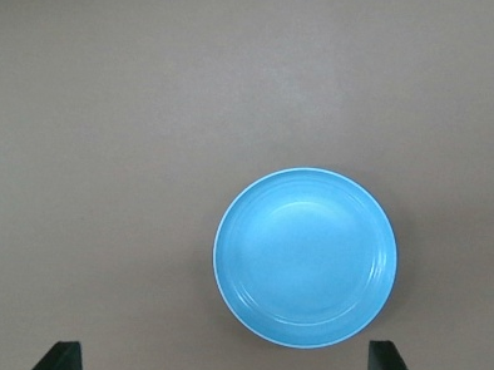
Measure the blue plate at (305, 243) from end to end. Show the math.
Actual size ~ 19.7 cm
Endpoints: (305, 168), (305, 348)
Size in pixels = 348 - 168 = 180 px
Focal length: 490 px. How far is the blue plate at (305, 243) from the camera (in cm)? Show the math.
Distance = focal length * actual size / size in pixels = 490 * 19.7 / 180 = 53.6 cm
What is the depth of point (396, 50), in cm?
53.4
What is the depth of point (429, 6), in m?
0.530
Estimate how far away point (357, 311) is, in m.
0.531
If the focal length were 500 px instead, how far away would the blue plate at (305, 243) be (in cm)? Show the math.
Distance = focal length * actual size / size in pixels = 500 * 19.7 / 180 = 54.7 cm
